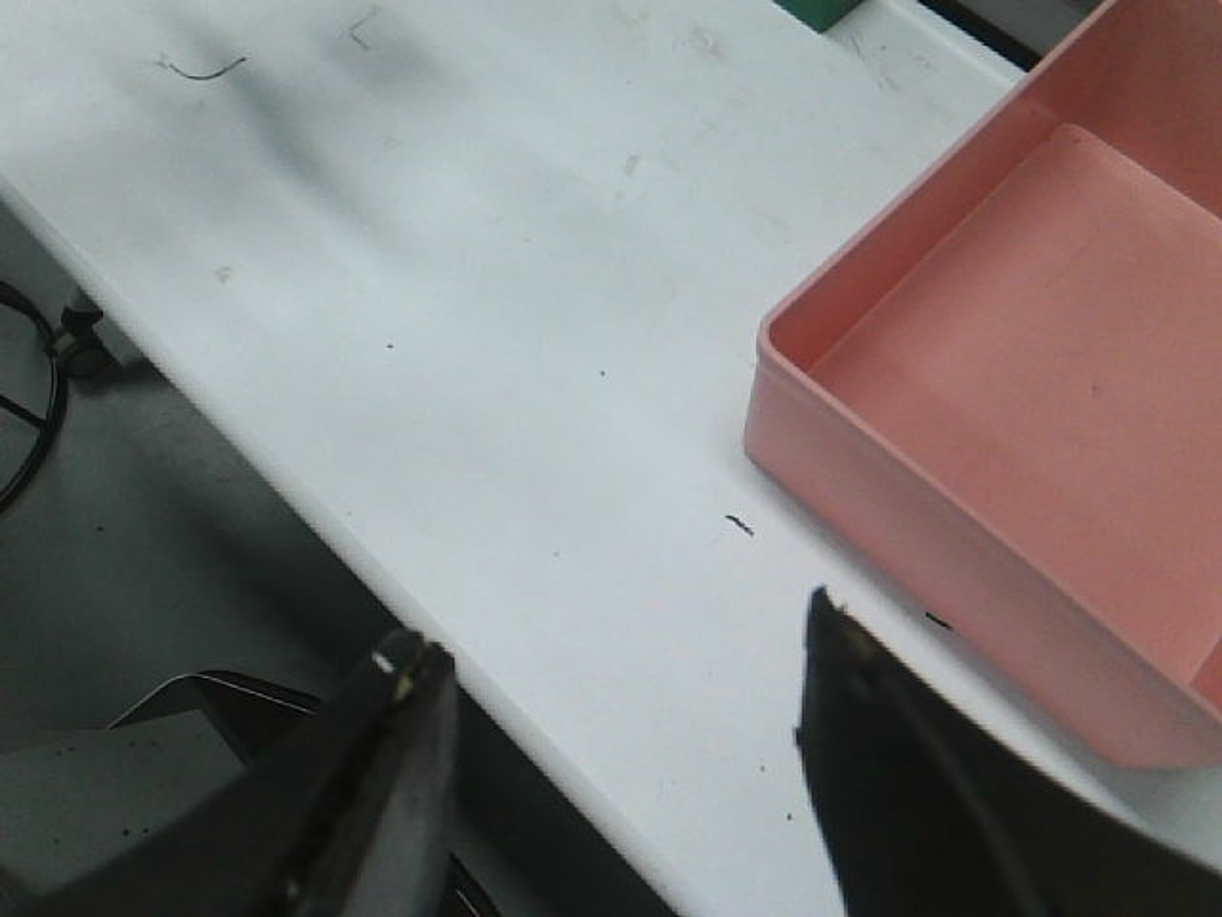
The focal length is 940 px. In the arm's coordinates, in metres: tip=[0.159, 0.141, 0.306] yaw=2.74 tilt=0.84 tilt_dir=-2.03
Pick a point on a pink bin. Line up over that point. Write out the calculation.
Pink bin: pixel (986, 396)
Where the gripper would land: (580, 854)
Gap right in the image ≈ 0.202 m
Gap up in the image ≈ 0.207 m
Image right, in the arm's axes = (cos(yaw), sin(yaw)) = (cos(2.74), sin(2.74)) = (-0.920, 0.391)
Image up, in the arm's axes = (-sin(yaw), cos(yaw)) = (-0.391, -0.920)
Move = gap right × image right + gap up × image up = 0.202 × (-0.920, 0.391) + 0.207 × (-0.391, -0.920) = (-0.267, -0.111) m
New position = tip + move = (0.159, 0.141) + (-0.267, -0.111) = (-0.108, 0.030) m
Length of the move = √((-0.267)² + (-0.111)²) = 0.289 m
Lined up to begin with (within 0.02 m)? 0.289 ≥ 0.02, so no
